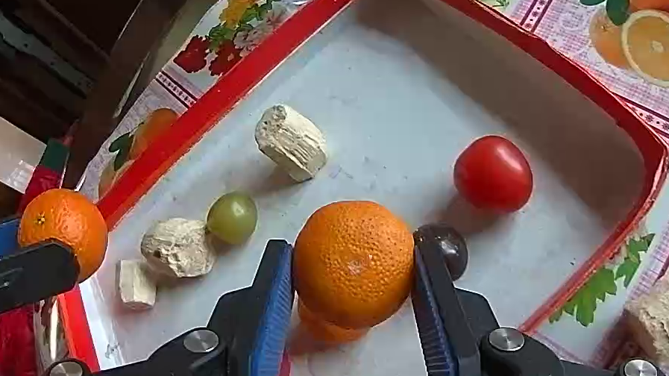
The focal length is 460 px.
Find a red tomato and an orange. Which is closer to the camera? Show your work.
Red tomato: at (492, 172), depth ≈ 17.7 cm
Orange: at (351, 266), depth ≈ 10.9 cm
Compare the depths: 10.9 < 17.7
Answer: orange
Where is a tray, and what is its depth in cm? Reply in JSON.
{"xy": [397, 64], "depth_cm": 25.3}
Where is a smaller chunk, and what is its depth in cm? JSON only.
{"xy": [177, 249], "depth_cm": 21.8}
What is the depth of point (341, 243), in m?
0.112
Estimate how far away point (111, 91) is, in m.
0.406
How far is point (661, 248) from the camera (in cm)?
15.9
